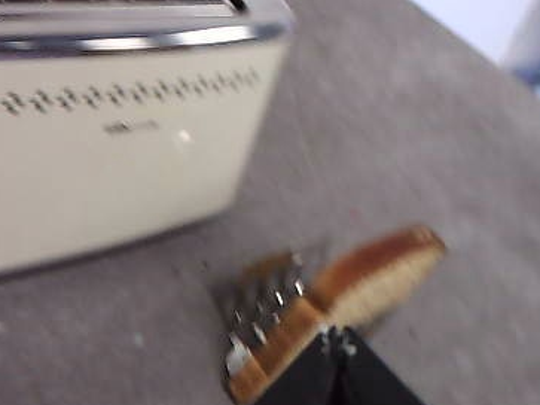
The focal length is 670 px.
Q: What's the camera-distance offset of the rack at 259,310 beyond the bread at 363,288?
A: Approximately 13.6 centimetres.
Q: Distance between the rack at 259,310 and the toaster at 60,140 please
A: Straight line: 18.6 centimetres.
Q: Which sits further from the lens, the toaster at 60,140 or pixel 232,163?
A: Pixel 232,163, it's more distant.
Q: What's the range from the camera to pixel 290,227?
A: Maybe 56.3 centimetres.
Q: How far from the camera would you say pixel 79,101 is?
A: That's 36.5 centimetres.
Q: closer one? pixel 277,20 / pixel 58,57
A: pixel 58,57
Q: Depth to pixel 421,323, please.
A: The camera is 52.0 centimetres from pixel 421,323.
